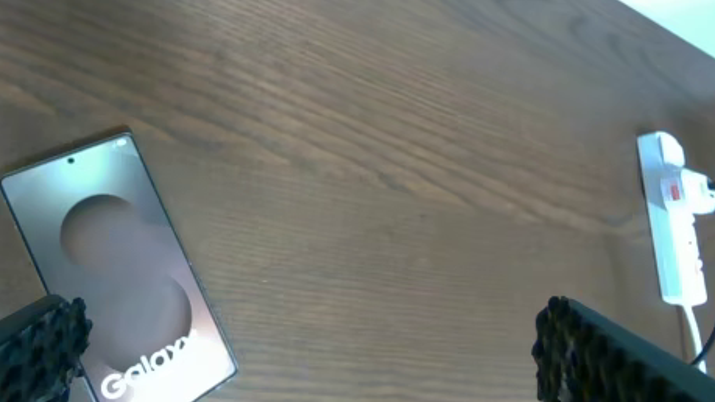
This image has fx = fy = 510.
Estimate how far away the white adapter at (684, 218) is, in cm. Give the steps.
Real size ≈ 20.0 cm
Endpoints: (671, 136), (699, 303)
Size in the image = √((699 − 671)² + (303 − 136)²) = 169 px
Depth = focal length × real size / size in the image = 510 × 20.0 / 169 = 60.4 cm
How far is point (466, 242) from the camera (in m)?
0.445
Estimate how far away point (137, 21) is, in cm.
34.1
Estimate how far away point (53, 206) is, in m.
0.278
